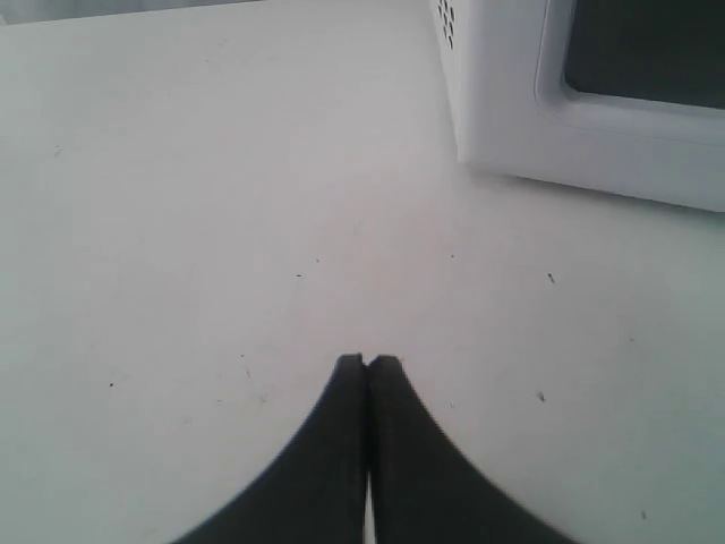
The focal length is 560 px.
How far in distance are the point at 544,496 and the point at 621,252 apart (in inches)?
6.11

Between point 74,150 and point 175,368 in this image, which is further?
point 74,150

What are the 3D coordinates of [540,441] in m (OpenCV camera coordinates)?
(0.074, 0.080, 0.232)

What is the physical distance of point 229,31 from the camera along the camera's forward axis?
62.8cm

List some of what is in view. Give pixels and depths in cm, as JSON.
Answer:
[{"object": "white tabletop", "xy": [171, 170], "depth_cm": 41.4}]

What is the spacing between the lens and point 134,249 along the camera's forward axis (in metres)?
0.34

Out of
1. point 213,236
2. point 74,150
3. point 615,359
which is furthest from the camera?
point 74,150

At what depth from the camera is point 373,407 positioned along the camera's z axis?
0.09m

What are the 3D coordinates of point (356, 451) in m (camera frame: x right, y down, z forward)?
(-0.001, 0.030, 0.081)

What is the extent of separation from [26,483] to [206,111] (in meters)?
0.33

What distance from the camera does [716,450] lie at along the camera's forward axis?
0.22 m

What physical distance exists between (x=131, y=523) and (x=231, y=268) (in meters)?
0.14

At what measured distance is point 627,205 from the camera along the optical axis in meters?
0.34

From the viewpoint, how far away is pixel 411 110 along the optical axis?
457 mm

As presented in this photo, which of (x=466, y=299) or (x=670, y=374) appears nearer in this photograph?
(x=670, y=374)

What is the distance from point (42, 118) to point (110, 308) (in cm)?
27.3

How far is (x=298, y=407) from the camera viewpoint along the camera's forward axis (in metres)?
0.25

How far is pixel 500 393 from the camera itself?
250 mm
